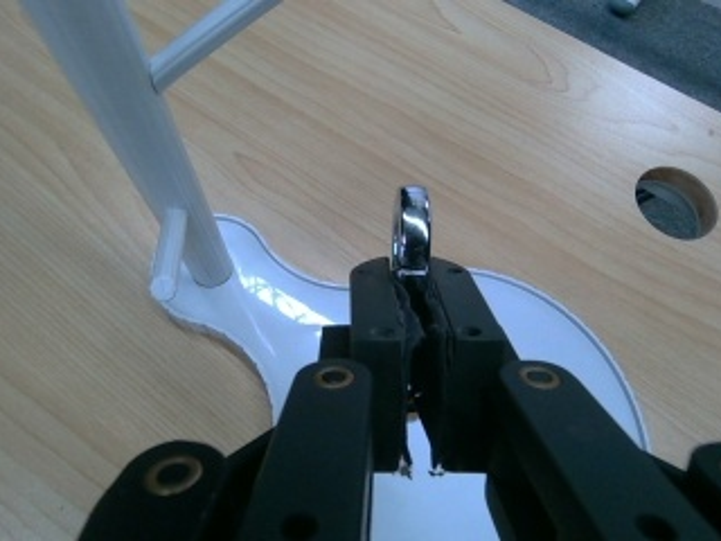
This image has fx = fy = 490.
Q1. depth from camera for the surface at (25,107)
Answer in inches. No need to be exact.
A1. 11 inches.

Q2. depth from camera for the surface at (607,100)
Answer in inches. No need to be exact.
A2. 12 inches.

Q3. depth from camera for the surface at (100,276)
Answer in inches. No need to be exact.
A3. 10 inches.

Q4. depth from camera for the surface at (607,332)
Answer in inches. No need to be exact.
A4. 10 inches.

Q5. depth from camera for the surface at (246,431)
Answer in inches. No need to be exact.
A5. 9 inches.

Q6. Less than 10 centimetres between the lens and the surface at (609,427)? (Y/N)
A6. Y.

